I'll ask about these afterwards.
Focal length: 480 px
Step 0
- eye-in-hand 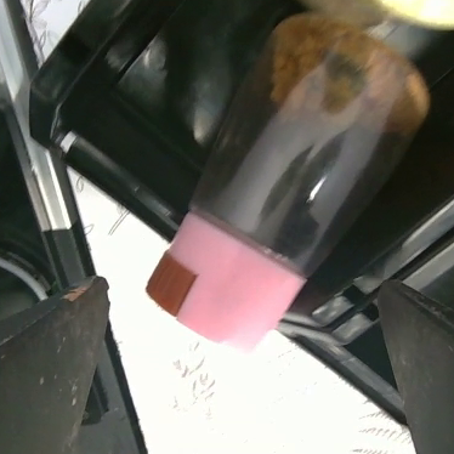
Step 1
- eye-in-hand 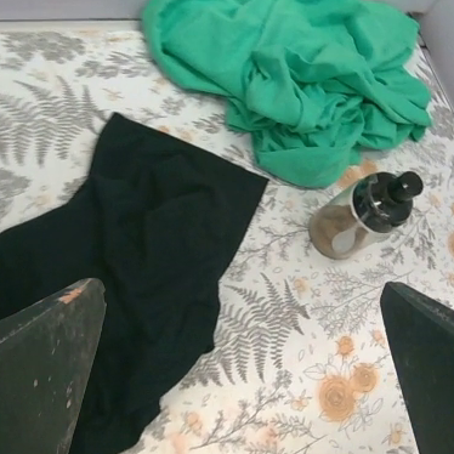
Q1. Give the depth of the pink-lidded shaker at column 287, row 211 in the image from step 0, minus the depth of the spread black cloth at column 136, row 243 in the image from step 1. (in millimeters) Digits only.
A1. -257

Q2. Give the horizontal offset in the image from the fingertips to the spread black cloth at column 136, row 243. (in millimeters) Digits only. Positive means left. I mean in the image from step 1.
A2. +94

